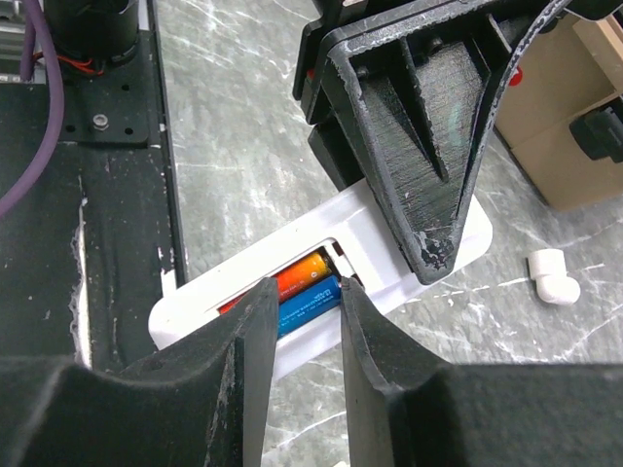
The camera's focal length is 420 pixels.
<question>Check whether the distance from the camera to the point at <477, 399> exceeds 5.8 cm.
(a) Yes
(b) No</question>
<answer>b</answer>
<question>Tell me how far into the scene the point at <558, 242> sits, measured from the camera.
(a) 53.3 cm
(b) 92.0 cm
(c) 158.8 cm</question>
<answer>a</answer>
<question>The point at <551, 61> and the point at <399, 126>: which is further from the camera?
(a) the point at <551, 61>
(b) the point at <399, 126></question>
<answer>a</answer>
